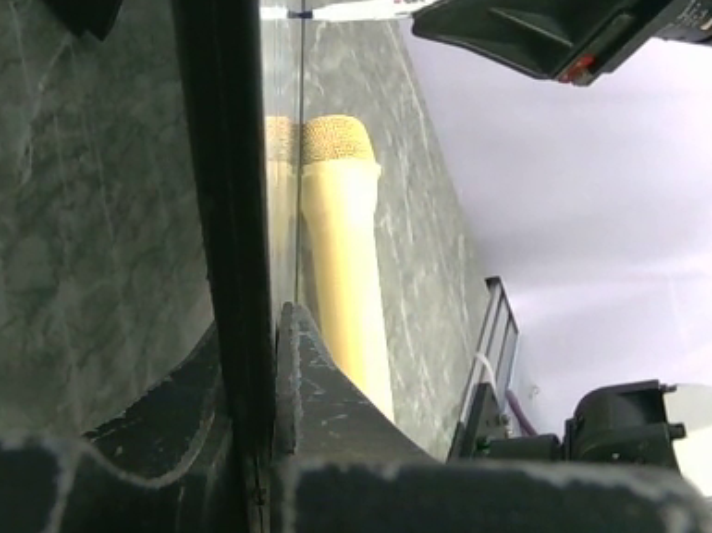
Range to point (454,400)? -> About 59.4 cm from the camera.
Range to point (174,335)? -> About 28.2 cm from the camera.
Range to point (651,237)? -> About 78.1 cm from the camera.
Range to point (428,293)? -> About 59.5 cm from the camera.
Range to point (113,374)? -> About 24.7 cm from the camera.
Range to point (409,363)? -> About 51.8 cm from the camera.
What depth does the camera see point (115,334) at? -> Close to 25.1 cm.
What is the direct line distance between point (428,293) and point (454,400)? -> ~8.8 cm
